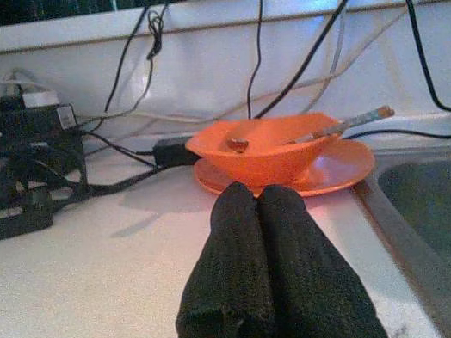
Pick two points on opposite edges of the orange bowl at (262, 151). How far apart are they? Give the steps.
Real size ≈ 12.8 cm
Edge pixels: (201, 157), (325, 146)
Apparent size = √((325 - 201)² + (157 - 146)²) = 124 px
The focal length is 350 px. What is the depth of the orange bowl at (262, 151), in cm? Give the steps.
Distance = focal length × real size / apparent size = 350 × 12.8 / 124 = 36.1 cm
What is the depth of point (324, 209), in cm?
36.1
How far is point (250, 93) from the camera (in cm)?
55.5
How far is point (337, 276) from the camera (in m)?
0.064
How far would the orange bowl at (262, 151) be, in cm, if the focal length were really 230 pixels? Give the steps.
Distance = focal length × real size / apparent size = 230 × 12.8 / 124 = 23.7 cm
